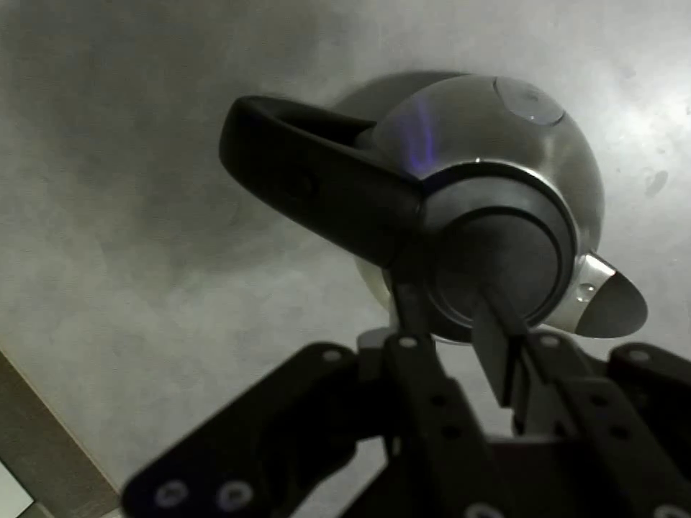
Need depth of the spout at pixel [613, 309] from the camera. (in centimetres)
24.5 cm
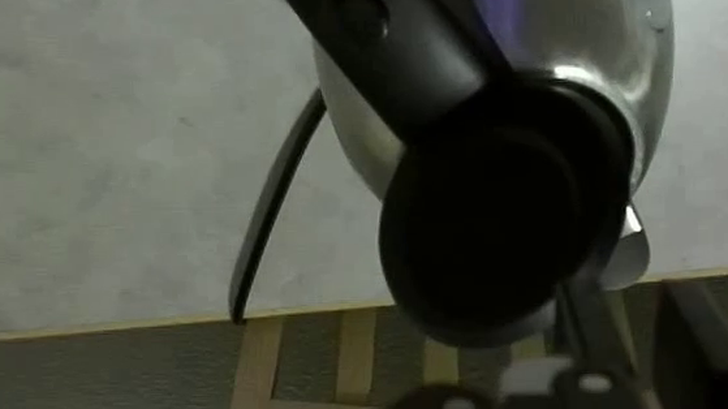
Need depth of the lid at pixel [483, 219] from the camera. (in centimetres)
32.0 cm
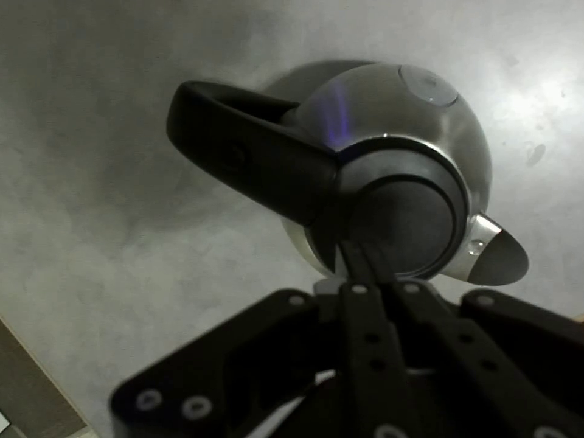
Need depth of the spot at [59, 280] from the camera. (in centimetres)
56.7 cm
